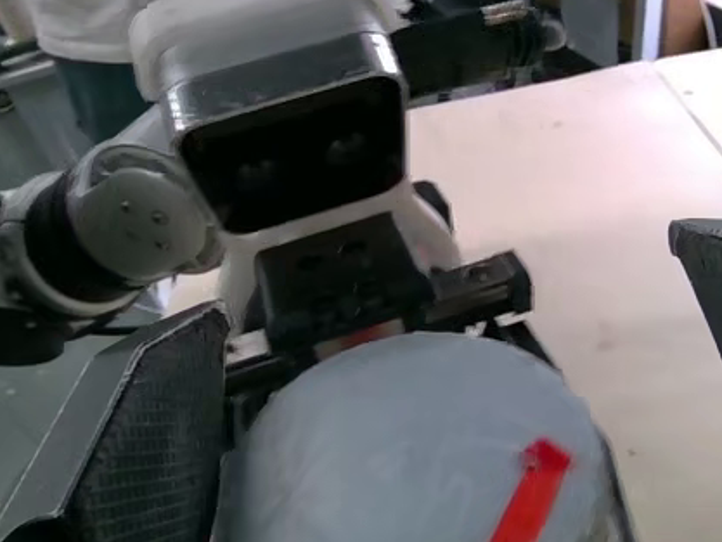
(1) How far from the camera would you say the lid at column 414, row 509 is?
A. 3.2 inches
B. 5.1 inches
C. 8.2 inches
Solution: A. 3.2 inches
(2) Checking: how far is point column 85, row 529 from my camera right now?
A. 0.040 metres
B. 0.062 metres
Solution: B. 0.062 metres
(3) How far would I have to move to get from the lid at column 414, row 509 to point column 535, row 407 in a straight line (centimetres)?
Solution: 2.1 centimetres
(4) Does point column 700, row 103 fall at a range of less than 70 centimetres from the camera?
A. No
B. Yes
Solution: B. Yes
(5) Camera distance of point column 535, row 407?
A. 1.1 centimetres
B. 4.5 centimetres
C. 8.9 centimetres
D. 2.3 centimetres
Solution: C. 8.9 centimetres
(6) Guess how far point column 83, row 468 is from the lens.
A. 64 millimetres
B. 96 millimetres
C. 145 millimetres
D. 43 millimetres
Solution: A. 64 millimetres
